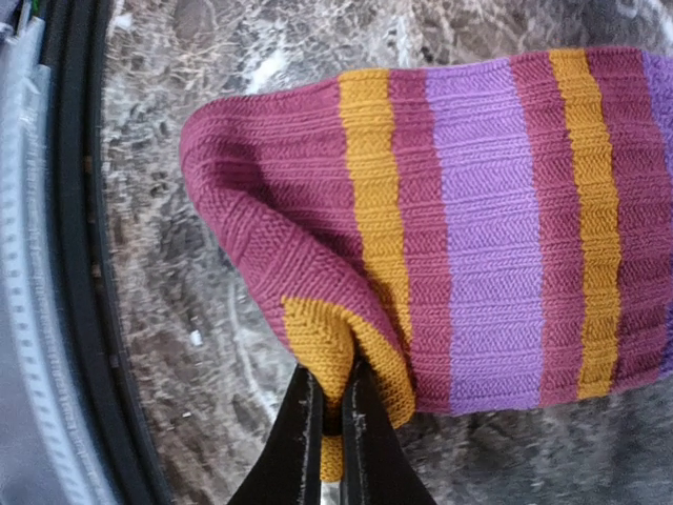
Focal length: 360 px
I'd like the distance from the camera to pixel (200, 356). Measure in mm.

117 millimeters

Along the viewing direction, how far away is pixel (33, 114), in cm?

14.9 centimeters

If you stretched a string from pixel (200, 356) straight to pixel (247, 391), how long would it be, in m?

0.021 meters

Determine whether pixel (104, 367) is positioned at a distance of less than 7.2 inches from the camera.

yes

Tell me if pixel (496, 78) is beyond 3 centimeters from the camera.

yes

